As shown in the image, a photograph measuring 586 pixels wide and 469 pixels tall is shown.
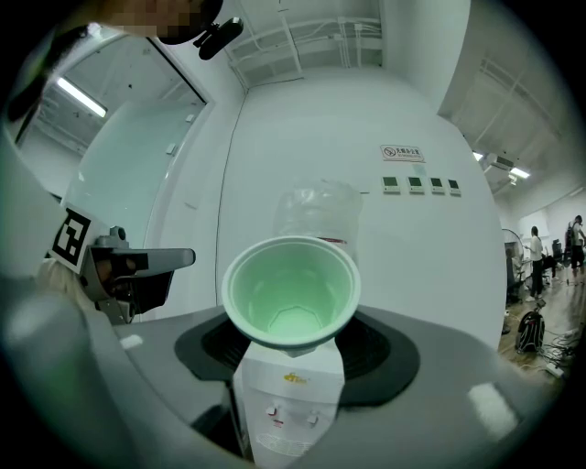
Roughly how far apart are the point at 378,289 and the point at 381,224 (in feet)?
0.891

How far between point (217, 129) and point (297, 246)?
1422 millimetres

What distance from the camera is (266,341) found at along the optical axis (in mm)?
44

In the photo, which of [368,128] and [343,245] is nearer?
[343,245]

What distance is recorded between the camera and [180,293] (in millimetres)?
682

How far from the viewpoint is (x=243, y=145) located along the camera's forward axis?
898 millimetres

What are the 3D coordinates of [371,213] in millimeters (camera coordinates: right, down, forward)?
(350, -89, 567)

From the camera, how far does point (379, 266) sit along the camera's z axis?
508 mm

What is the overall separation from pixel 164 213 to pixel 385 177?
1.214m

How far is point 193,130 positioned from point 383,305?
154.0 centimetres

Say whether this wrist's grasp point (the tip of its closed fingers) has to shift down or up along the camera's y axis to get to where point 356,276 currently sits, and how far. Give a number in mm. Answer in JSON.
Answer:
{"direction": "up", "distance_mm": 30}

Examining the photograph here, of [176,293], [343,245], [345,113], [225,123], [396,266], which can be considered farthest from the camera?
[225,123]

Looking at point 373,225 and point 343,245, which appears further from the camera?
point 373,225

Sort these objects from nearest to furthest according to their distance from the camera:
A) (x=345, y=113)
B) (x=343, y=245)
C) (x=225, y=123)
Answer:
(x=343, y=245) → (x=345, y=113) → (x=225, y=123)

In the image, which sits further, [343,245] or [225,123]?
[225,123]

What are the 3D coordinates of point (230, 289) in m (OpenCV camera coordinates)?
(-0.033, 0.029, 0.066)

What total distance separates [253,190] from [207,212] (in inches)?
13.99

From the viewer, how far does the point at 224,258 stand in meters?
0.698

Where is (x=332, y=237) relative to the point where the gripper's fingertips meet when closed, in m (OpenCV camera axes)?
(0.111, -0.043, 0.246)

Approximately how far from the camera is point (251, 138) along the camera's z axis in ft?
2.932

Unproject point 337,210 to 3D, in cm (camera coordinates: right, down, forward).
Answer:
(12.2, -6.4, 36.6)

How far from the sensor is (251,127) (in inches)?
36.97

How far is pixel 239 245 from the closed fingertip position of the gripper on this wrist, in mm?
647

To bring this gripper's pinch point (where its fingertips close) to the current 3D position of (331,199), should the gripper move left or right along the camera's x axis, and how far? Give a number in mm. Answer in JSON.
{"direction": "right", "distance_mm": 114}

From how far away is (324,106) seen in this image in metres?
0.815

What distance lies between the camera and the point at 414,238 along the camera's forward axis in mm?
491

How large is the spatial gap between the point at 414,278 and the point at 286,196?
0.612m
